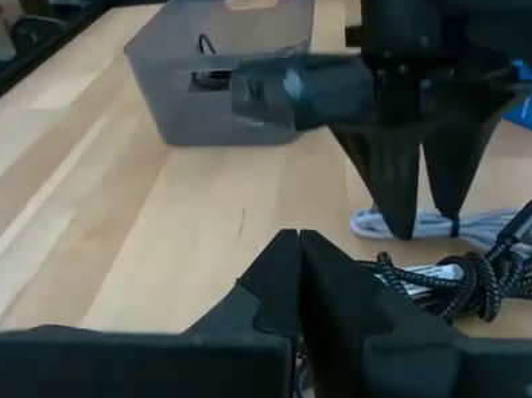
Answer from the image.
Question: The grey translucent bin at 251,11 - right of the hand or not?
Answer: No.

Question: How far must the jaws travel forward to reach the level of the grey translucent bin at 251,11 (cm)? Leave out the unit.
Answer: 39.3

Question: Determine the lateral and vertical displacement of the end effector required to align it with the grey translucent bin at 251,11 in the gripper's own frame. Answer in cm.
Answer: left: 1.8, up: 6.1

